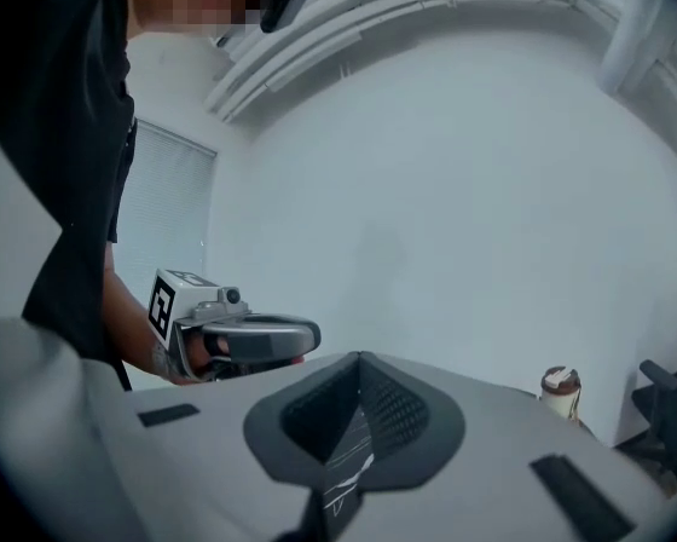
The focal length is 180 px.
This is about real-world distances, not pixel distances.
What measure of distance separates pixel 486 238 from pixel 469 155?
39.1 centimetres

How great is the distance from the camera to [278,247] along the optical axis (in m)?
1.19

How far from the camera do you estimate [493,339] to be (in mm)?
548

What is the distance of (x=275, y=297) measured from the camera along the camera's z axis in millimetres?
1182

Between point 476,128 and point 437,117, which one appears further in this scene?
point 437,117

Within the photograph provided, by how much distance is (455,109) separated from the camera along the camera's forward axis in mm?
610

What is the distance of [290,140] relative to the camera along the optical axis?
1200 mm

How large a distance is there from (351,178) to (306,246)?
45.7 cm

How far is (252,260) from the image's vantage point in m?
1.34

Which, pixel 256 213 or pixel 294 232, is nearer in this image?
pixel 294 232

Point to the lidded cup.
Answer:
(559,392)

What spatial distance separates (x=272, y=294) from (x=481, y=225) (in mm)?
1229

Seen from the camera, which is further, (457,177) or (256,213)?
(256,213)

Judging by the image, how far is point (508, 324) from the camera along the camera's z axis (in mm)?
521

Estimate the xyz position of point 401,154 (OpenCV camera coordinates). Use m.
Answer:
(0.304, -0.579, 0.767)

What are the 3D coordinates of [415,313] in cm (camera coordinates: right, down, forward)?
(32.4, 18.6, 72.4)

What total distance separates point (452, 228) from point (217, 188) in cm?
171.3

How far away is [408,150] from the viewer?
75.1cm
